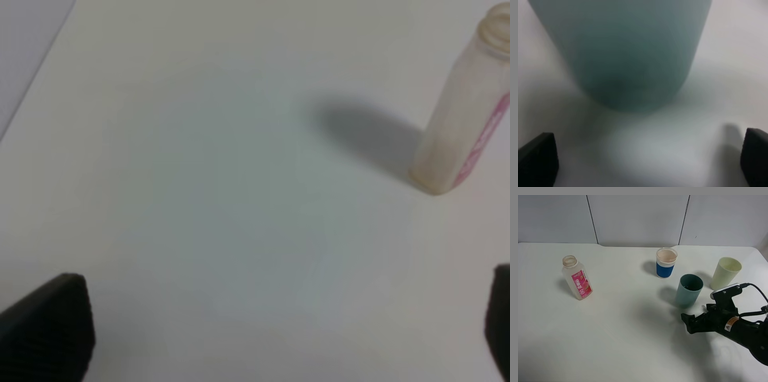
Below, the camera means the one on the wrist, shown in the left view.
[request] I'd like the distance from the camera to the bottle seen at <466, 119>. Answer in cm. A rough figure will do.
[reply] 34 centimeters
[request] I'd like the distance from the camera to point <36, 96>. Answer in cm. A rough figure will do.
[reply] 47 centimeters
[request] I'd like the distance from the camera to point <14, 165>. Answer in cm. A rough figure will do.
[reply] 42 centimeters
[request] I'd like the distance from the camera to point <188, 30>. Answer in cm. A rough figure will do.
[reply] 54 centimeters
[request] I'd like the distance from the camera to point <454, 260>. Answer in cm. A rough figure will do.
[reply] 35 centimeters
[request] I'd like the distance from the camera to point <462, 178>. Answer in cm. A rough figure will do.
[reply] 39 centimeters
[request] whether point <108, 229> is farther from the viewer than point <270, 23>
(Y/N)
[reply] N
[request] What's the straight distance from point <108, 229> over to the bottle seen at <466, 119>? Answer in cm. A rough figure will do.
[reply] 27 centimeters
